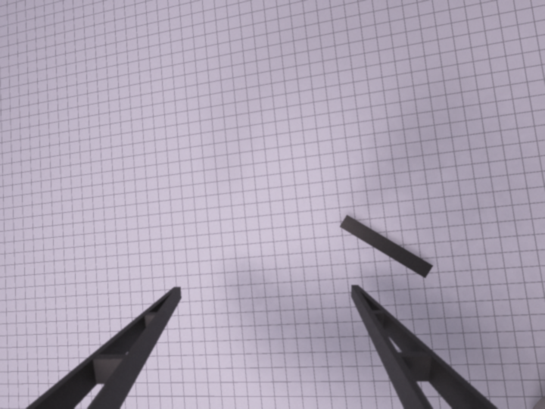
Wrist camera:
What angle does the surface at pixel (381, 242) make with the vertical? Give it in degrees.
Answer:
90
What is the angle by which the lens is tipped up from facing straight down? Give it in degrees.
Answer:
11
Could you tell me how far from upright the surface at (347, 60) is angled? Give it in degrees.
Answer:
90
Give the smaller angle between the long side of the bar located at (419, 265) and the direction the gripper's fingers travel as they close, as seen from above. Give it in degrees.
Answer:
32
